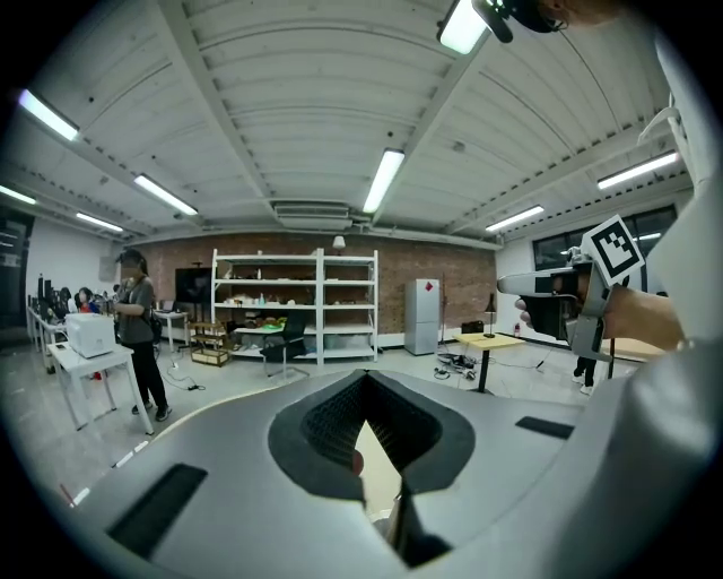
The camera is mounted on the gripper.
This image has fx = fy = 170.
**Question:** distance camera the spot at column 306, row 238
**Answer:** 10.9 feet

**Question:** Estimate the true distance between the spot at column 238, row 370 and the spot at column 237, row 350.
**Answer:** 1.7 feet

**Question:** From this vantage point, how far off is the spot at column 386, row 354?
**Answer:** 10.4 feet

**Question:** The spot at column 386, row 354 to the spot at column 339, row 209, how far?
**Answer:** 9.2 feet

